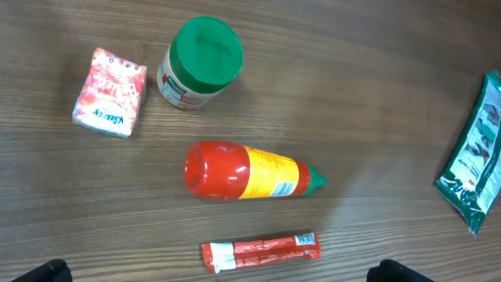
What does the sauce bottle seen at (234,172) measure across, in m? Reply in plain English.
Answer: Roughly 0.051 metres.
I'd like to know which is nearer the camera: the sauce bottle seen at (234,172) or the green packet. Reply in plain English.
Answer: The sauce bottle is nearer the lens.
